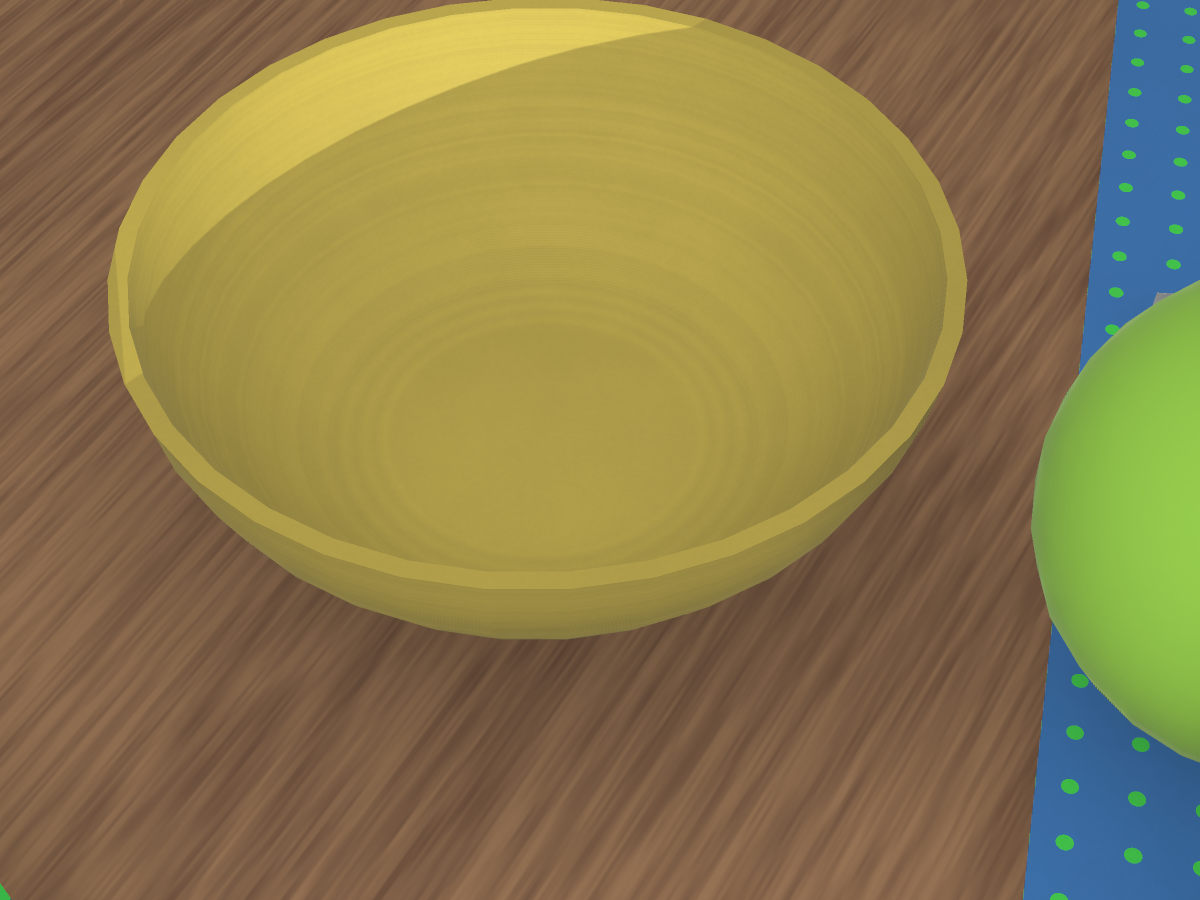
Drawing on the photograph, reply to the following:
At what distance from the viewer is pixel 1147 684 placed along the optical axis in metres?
0.286

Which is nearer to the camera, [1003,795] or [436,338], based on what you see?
[1003,795]

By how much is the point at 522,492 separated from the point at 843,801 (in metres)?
0.075

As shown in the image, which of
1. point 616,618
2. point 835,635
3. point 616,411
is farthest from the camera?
point 616,411

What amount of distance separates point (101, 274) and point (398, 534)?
0.088m

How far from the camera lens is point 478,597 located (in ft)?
0.934

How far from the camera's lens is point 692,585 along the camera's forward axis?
0.290m

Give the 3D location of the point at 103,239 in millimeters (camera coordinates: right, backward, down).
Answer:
(-93, -394, -39)

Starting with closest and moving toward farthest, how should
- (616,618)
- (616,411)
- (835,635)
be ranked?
(616,618) → (835,635) → (616,411)

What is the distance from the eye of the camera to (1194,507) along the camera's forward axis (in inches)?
10.76

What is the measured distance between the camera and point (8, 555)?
1.127 feet

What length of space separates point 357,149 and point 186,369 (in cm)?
5.8

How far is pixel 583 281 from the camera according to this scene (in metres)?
0.379

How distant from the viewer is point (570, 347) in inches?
14.54

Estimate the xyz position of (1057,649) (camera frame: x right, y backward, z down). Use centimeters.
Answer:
(7.1, -33.0, 3.1)

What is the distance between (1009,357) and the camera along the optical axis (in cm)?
37.3

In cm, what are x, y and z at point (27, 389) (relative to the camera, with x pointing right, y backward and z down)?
(-10.0, -36.8, -1.1)

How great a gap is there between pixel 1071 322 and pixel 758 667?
0.097 m

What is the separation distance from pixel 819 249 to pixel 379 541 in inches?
3.55

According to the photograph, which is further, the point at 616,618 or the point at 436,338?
the point at 436,338

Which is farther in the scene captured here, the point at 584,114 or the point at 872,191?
the point at 584,114

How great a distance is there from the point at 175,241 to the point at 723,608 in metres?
0.106

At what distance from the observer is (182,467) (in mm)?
299
